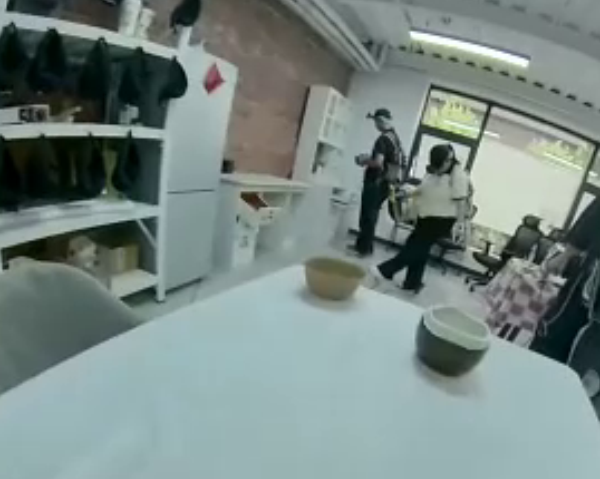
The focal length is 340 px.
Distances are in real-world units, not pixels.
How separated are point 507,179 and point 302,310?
583.0 cm

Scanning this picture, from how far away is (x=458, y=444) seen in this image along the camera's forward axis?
277mm

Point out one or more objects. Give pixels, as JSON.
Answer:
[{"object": "distance", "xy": [424, 201]}]

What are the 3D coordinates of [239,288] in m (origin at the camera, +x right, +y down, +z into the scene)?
(-0.104, 0.081, 0.585)

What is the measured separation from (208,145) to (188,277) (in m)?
1.06

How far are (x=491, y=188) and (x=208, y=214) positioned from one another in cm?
460.3

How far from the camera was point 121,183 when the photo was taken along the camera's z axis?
1.96 meters

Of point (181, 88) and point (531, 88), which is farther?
point (531, 88)

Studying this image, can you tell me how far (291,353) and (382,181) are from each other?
14.690ft

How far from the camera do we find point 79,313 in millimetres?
609

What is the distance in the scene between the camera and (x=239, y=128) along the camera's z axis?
4106 mm

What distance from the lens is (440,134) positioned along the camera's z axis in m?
5.54

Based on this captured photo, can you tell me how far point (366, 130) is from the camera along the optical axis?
19.825 ft

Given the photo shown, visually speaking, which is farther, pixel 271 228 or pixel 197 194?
pixel 271 228

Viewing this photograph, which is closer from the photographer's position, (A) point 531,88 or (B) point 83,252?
(B) point 83,252

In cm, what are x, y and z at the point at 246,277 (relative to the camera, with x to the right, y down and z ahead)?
(-53.9, 36.5, 342.9)

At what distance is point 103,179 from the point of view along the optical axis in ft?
5.91

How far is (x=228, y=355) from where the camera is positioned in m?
0.39
